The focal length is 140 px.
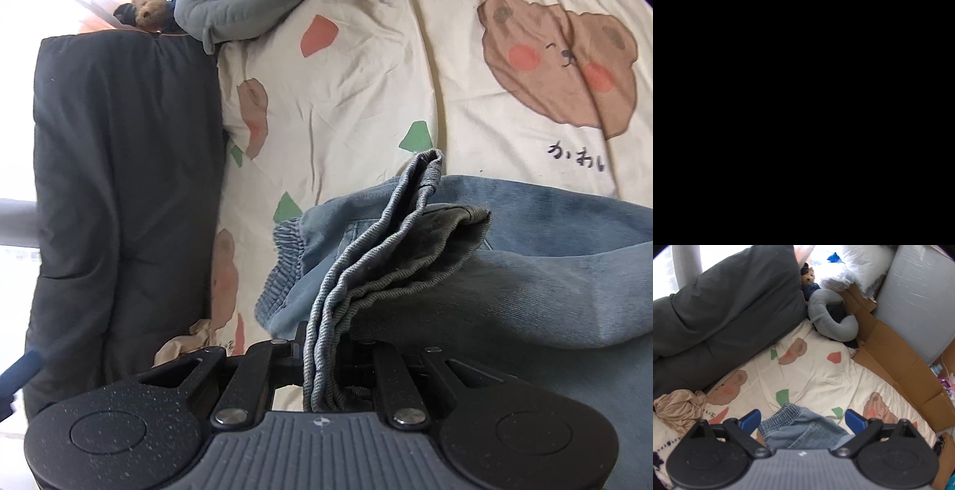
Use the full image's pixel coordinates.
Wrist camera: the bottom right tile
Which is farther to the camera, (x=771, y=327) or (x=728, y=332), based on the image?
(x=771, y=327)

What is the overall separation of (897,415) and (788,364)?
57.3 centimetres

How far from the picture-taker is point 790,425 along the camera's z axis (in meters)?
0.417

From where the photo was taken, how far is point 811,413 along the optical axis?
0.434 metres

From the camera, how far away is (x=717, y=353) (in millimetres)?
442

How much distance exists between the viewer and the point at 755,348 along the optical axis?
55.2cm

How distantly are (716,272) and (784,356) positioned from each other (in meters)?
0.454

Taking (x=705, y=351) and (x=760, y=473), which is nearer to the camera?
(x=760, y=473)

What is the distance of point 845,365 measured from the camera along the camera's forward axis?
0.622 m

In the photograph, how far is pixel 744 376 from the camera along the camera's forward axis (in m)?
0.545

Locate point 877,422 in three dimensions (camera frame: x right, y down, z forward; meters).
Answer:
(0.053, 0.032, 0.085)

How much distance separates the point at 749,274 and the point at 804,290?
1.109 ft

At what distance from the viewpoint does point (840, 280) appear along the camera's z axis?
20.97 inches

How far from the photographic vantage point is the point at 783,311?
52.8 cm

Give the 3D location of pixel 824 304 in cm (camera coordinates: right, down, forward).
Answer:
(9.6, -33.3, 56.9)

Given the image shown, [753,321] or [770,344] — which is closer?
[753,321]

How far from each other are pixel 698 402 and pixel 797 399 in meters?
0.393
